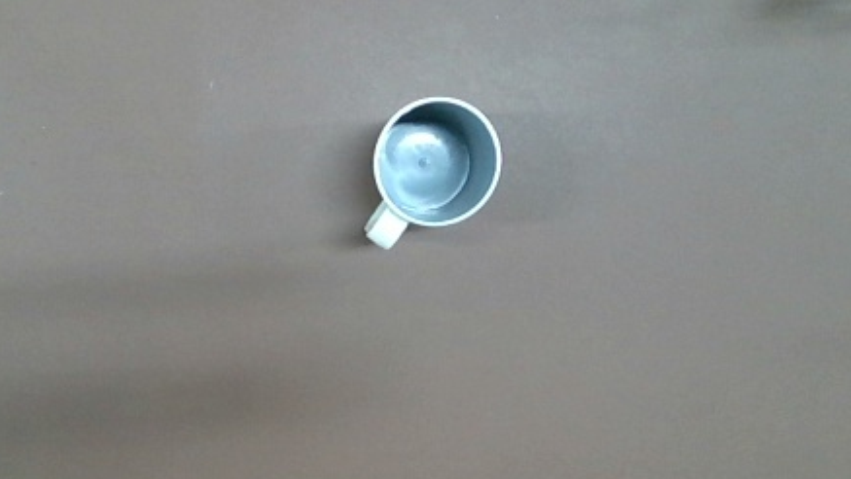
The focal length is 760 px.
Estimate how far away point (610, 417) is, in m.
0.618
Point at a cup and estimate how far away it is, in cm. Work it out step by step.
Pixel: (439, 150)
Edge pixels: (429, 226), (445, 98)
Size in the image = √((445 - 429)² + (226 - 98)²) = 129 px
Real size ≈ 9.3 cm
Distance from the camera = focal length · real size / size in the image = 760 · 9.3 / 129 = 54.8 cm
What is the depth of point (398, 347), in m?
0.613
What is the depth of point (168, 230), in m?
0.602
